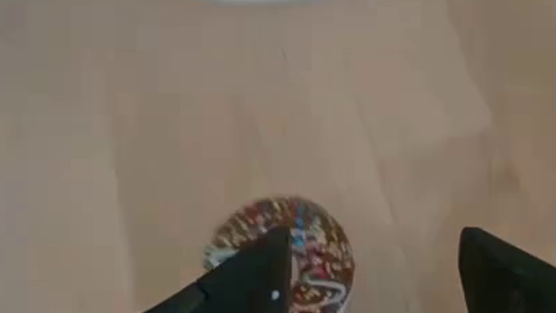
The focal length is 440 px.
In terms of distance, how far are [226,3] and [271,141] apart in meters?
0.063

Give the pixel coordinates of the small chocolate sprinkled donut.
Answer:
(320, 264)

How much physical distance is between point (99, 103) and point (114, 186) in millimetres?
34

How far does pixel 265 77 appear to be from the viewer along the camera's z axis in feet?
0.579

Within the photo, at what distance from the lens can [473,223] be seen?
0.149 meters

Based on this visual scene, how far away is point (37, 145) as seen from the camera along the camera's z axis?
0.588 feet

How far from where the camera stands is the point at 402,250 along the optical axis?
5.90 inches

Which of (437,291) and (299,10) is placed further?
(299,10)

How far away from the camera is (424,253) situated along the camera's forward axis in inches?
5.85

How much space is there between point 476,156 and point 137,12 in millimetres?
146

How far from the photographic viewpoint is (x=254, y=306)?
0.265 feet

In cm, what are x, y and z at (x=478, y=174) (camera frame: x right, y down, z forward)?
(7.3, 0.6, 15.4)

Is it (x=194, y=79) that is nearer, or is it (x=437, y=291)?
(x=437, y=291)

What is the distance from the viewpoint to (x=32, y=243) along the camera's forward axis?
0.167 m

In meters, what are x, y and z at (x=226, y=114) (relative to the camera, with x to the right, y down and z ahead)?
(-0.019, -0.016, 0.174)

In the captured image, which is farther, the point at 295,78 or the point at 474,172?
the point at 295,78

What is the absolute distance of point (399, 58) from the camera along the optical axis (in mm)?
172

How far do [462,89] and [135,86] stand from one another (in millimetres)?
126
